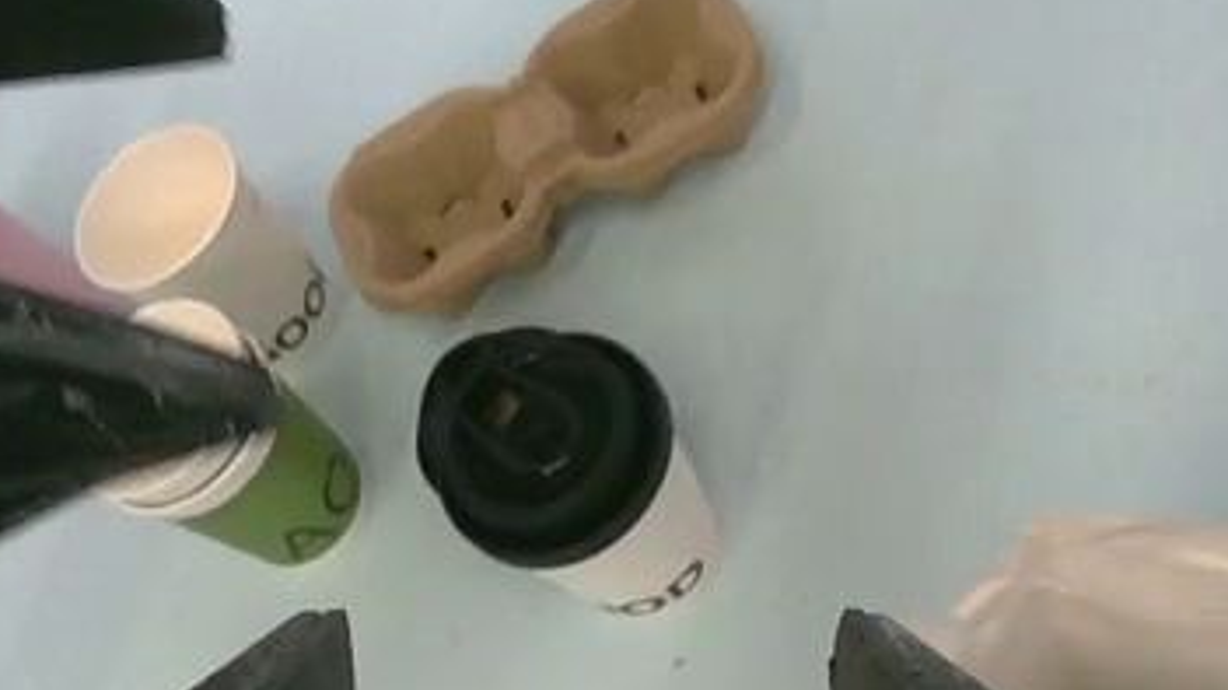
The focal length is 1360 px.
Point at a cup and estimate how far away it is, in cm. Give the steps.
Location: (551, 446)
Edge pixels: (454, 521), (674, 432)
Size in the image = sqrt((674 - 454)^2 + (521 - 432)^2) = 237 px
Real size: about 8.3 cm
Depth = focal length * real size / size in the image = 1360 * 8.3 / 237 = 47.6 cm
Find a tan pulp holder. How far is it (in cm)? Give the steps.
Location: (641, 85)
Edge pixels: (349, 265), (746, 23)
Size in the image = sqrt((746 - 349)^2 + (265 - 23)^2) = 465 px
Real size: about 21.1 cm
Depth = focal length * real size / size in the image = 1360 * 21.1 / 465 = 61.7 cm
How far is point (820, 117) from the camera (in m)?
0.631
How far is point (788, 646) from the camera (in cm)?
53.3
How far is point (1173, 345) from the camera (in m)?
0.522
